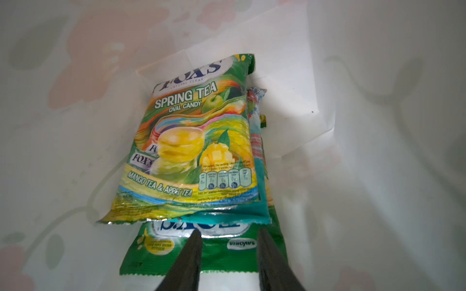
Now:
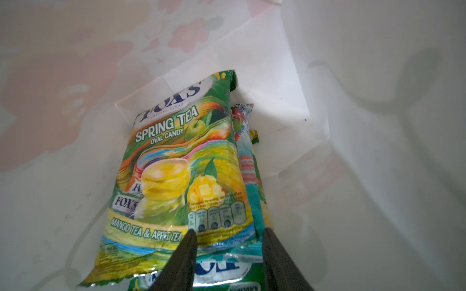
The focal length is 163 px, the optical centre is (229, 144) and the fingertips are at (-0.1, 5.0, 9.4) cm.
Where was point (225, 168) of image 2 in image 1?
[237, 139]
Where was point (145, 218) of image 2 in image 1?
[160, 175]
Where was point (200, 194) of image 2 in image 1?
[212, 159]
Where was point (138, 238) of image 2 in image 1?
[152, 190]
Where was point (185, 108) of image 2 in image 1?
[204, 82]
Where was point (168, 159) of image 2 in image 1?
[184, 127]
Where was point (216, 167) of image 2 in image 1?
[229, 137]
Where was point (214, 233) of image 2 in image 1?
[222, 191]
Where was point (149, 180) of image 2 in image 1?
[165, 143]
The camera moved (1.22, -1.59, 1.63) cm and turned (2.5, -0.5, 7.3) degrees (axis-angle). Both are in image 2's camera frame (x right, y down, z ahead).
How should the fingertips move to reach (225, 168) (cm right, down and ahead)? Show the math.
Match in image 1: (237, 139)
Lens distortion: small, but non-square pixels can throw off triangulation
Estimated depth ≈ 12.1 cm
Right of the camera ≈ -0.3 cm
Down from the camera ≈ 1.6 cm
Offset = (right, down, depth) - fingertips = (-0.3, 1.6, 12.1) - (-0.1, 5.0, 9.4) = (-0.2, -3.4, 2.7) cm
Is that point where the fingertips would close? no
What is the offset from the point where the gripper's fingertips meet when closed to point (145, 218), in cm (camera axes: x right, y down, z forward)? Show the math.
Match in image 1: (160, 175)
Lens distortion: small, but non-square pixels can throw off triangulation
Estimated depth ≈ 13.1 cm
Right of the camera ≈ -6.7 cm
Down from the camera ≈ 5.6 cm
Offset = (right, down, depth) - fingertips = (-6.7, 5.6, 13.1) - (-0.1, 5.0, 9.4) = (-6.6, 0.6, 3.7) cm
Is that point where the fingertips would close? no
